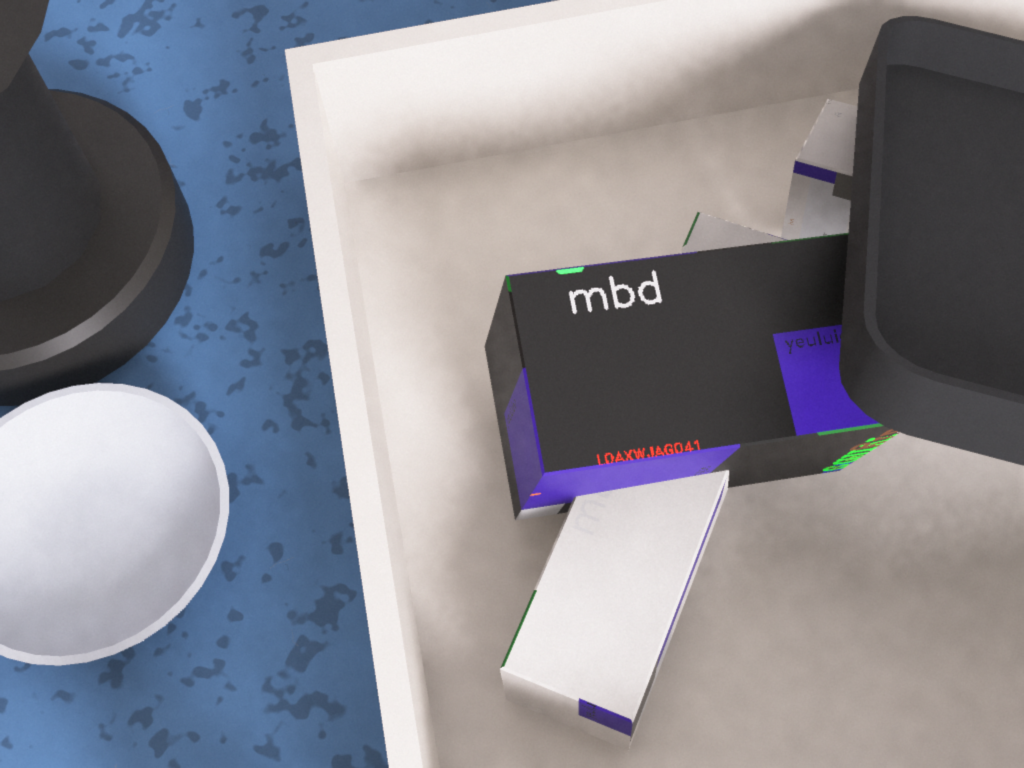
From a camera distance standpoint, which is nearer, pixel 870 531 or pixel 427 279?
pixel 870 531

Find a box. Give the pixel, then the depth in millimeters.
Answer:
(674, 372), 397 millimeters

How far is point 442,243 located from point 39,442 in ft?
0.550

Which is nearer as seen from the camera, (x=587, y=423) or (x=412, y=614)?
(x=587, y=423)

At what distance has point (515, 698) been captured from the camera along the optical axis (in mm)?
429

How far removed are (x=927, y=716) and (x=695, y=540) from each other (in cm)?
9.7

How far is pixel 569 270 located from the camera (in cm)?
40.2

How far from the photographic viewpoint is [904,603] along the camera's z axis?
1.464 feet

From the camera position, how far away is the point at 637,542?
1.371ft

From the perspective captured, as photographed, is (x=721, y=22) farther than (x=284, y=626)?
Yes

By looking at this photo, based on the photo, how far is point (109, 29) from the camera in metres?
0.584

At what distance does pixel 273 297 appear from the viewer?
1.695 ft

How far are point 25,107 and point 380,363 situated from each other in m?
0.152

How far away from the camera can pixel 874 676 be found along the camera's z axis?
0.435 m

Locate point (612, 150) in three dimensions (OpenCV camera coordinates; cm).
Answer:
(4.1, -9.5, 53.7)

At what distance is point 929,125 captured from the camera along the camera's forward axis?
0.460 meters

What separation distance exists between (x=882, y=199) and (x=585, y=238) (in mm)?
130

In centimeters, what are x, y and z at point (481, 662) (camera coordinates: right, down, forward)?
(-1.0, 9.3, 44.4)
